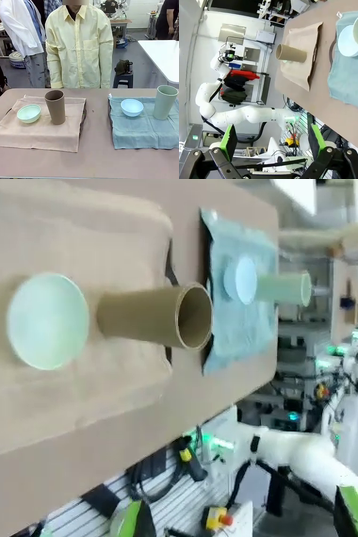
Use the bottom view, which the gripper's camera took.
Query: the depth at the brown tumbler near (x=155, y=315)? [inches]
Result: 17.6
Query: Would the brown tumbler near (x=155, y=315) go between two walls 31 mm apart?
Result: No.
